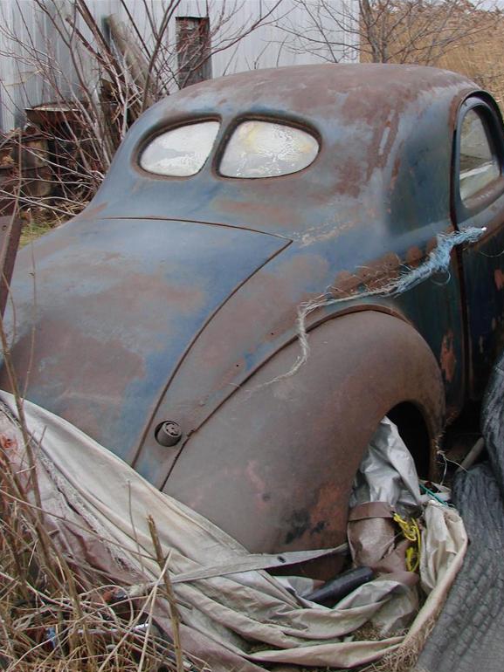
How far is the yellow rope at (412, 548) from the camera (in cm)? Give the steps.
Opposite edges: (398, 513), (414, 572)
Actual span ≈ 20.6 cm
Span in pixels = √((414 - 398)² + (572 - 513)²) = 61 px
Focal length ≈ 800 px
Distance = focal length × actual span / span in pixels = 800 × 20.6 / 61 = 270.2 cm
